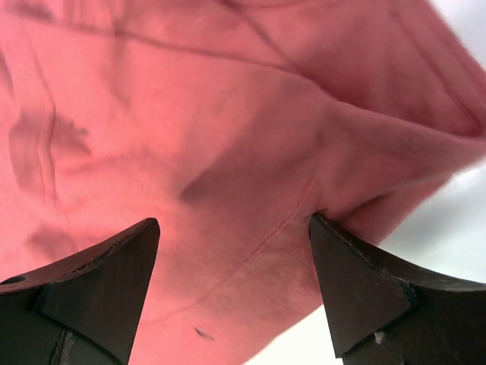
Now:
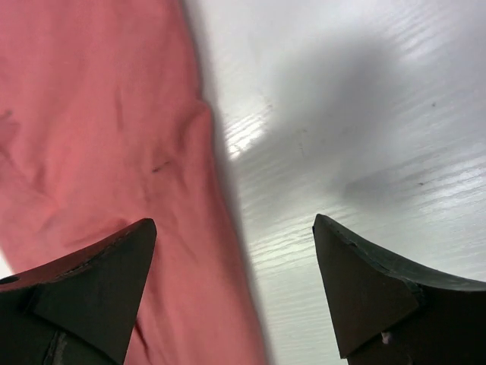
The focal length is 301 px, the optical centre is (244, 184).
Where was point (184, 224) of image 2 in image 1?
hidden
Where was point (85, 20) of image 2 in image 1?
out of view
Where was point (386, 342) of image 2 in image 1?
on the gripper
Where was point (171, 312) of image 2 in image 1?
hidden
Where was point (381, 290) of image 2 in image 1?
on the gripper
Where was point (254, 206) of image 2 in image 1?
hidden
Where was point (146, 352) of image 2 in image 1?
out of view
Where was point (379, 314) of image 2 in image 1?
on the gripper
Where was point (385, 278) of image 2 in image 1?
on the gripper
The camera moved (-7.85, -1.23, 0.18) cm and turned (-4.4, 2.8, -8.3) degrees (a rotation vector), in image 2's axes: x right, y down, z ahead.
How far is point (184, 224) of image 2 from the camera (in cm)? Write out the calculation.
Match in image 1: hidden, so can't triangulate
Depth ≈ 20.4 cm
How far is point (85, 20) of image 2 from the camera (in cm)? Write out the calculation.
Match in image 1: out of view, so can't triangulate
Depth ≈ 17.7 cm
